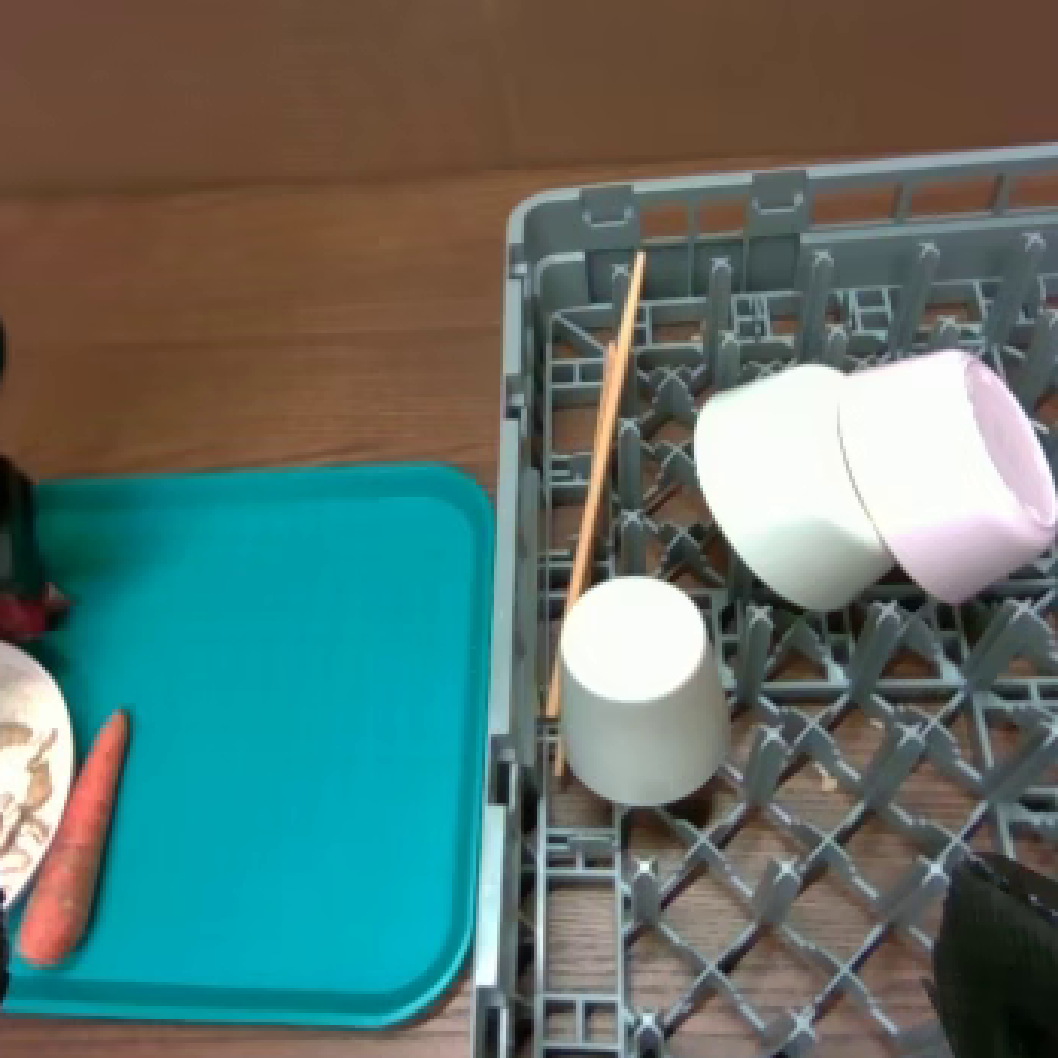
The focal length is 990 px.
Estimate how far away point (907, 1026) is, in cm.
40.0
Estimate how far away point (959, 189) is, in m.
0.565
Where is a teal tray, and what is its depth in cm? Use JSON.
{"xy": [277, 589], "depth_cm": 57.0}
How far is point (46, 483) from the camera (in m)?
0.646
